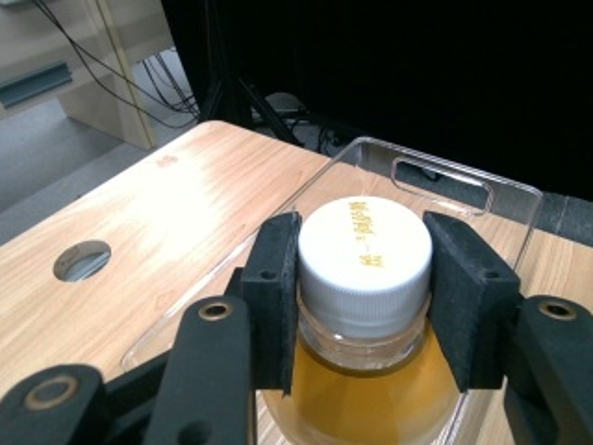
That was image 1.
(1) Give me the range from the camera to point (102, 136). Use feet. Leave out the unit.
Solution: 6
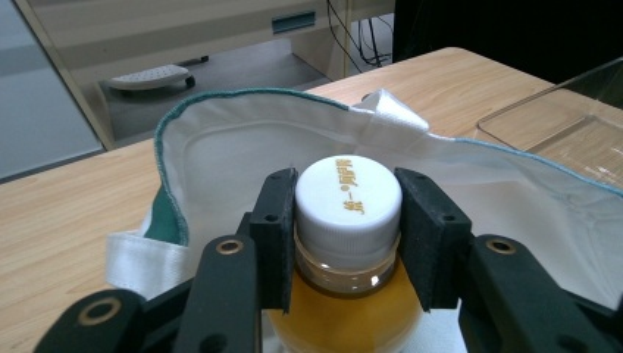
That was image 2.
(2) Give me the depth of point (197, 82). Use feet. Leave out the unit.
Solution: 6
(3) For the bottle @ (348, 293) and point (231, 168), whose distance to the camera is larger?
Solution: point (231, 168)
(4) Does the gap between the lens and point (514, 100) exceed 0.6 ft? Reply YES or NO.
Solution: YES
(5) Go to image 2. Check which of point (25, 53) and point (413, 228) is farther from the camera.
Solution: point (25, 53)
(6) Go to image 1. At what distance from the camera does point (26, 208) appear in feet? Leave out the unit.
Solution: 5
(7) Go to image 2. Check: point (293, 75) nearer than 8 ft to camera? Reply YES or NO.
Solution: YES
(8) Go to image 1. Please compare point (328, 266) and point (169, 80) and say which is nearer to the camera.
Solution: point (328, 266)
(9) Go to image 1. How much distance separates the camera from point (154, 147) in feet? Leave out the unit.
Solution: 5
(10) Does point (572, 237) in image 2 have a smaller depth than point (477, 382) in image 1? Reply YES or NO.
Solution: NO
